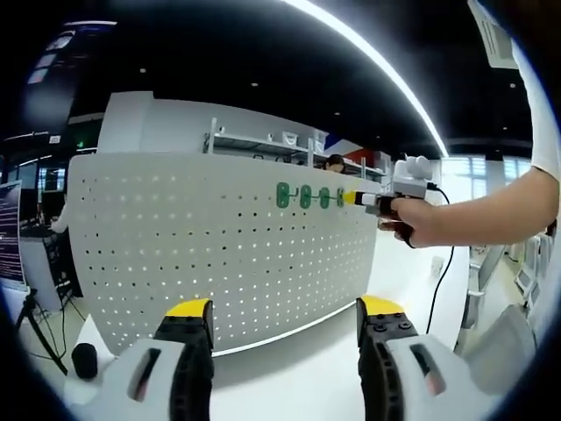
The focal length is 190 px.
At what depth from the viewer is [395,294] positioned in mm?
522

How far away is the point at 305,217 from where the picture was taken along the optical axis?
354 mm

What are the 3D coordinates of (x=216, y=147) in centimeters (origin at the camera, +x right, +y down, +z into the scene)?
(-96.1, -95.9, 245.4)

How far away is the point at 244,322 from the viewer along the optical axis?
0.304m

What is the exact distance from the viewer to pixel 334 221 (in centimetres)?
40.0

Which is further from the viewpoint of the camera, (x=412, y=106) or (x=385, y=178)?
(x=385, y=178)

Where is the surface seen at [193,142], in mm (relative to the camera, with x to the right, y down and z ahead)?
(-1326, -1052, 2365)

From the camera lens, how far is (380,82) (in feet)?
6.421

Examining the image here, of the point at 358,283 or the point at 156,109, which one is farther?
the point at 156,109

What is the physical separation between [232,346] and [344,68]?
2821 mm

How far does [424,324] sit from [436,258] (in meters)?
0.455

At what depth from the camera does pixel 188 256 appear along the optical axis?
0.244 metres

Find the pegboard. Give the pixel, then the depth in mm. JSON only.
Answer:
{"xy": [219, 246], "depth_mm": 270}

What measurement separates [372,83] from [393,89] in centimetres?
37.9

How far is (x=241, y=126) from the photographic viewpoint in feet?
8.994

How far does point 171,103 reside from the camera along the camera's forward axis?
2072mm

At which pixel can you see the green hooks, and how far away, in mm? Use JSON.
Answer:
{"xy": [307, 196], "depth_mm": 350}

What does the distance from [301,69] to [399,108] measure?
1.988 meters

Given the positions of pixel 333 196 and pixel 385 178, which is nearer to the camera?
pixel 333 196
